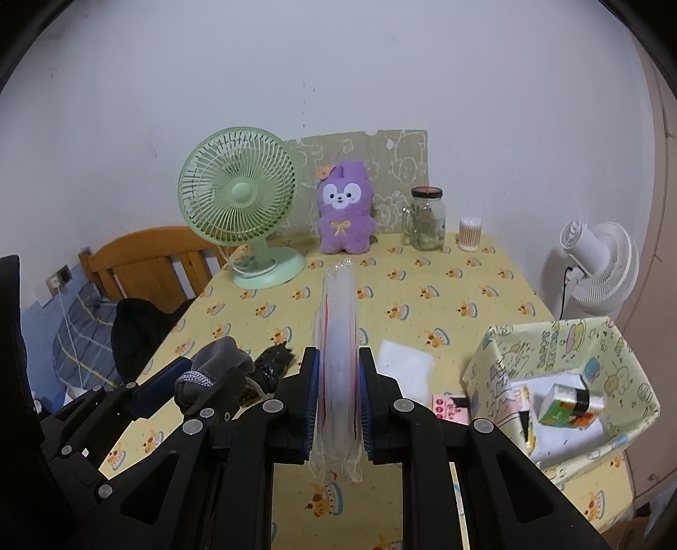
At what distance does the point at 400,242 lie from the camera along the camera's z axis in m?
0.632

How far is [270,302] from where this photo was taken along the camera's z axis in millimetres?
481

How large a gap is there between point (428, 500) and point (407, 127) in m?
0.673

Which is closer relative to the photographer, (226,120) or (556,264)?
(226,120)

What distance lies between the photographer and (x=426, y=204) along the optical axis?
0.523 metres

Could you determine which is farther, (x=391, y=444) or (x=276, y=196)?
(x=276, y=196)

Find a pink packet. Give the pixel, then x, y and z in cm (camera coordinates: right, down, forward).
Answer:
(451, 408), at (12.6, 13.0, 24.6)

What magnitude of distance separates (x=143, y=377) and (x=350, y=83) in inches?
29.48

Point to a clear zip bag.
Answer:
(337,360)

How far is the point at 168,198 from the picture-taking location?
0.672 meters

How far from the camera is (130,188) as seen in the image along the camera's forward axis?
65.0cm

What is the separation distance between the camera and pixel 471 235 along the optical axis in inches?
21.20

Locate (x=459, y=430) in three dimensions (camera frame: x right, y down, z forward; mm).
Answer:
(40, 45, 69)

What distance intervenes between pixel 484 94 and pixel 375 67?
0.281 meters

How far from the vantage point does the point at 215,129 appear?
556 millimetres

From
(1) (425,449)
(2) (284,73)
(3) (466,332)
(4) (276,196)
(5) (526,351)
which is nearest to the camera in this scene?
(1) (425,449)

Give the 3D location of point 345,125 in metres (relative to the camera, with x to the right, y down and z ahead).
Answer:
(0.023, -0.400, 0.542)

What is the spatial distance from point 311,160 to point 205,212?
1.082 feet

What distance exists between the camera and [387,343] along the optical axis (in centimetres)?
32.0
